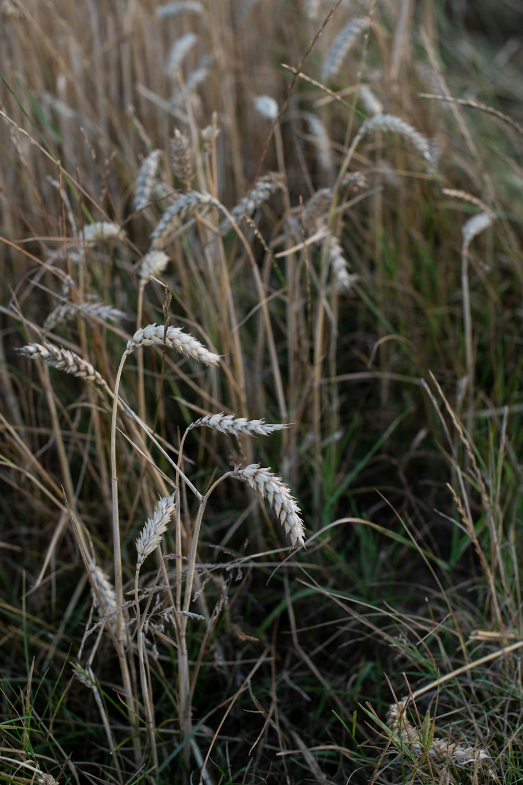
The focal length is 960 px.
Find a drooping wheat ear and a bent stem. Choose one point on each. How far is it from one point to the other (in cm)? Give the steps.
Drooping wheat ear: pixel (435, 743), depth ≈ 70.2 cm
Bent stem: pixel (183, 623), depth ≈ 70.3 cm
Gap across the image ≈ 20.4 cm
Depth gap = 70.3 - 70.2 = 0.1 cm
Total distance = √(gap across the image² + depth gap²) = √(20.4² + 0.1²) = 20.4 cm
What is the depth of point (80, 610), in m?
0.918
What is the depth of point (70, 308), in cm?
82.4
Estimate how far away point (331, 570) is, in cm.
95.4
